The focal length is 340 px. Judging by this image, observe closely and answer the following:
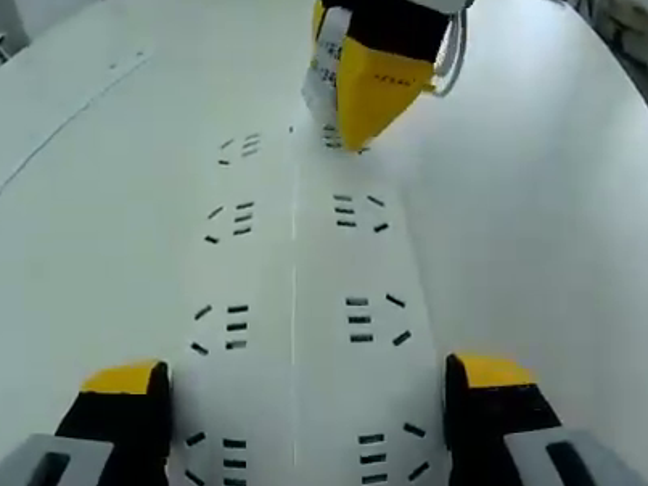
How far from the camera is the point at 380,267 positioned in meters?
0.121

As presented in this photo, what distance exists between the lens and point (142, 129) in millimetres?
220

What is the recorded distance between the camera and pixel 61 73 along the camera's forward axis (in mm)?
313

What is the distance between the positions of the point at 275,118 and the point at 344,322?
6.33 inches

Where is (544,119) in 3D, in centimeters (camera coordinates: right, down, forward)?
(17.9, -9.1, 21.8)

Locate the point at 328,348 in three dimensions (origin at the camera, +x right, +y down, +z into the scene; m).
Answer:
(0.002, 0.032, 0.102)

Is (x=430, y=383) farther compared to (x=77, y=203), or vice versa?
(x=77, y=203)

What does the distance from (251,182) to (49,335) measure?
137 millimetres

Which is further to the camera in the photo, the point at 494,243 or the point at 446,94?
the point at 446,94

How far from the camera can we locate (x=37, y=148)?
220 millimetres

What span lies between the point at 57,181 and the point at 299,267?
8.33 inches

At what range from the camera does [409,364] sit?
0.337ft

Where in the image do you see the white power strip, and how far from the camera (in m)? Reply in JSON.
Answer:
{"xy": [291, 317], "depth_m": 0.105}

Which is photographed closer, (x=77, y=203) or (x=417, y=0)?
(x=417, y=0)

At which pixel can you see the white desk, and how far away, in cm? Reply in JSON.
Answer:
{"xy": [28, 238], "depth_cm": 16.4}

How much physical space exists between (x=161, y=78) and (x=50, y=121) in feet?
0.425

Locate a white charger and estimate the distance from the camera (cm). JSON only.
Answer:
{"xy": [327, 66], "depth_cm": 11.9}

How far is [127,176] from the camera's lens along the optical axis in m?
0.192

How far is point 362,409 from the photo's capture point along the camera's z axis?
0.092 m

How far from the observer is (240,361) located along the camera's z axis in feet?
0.322
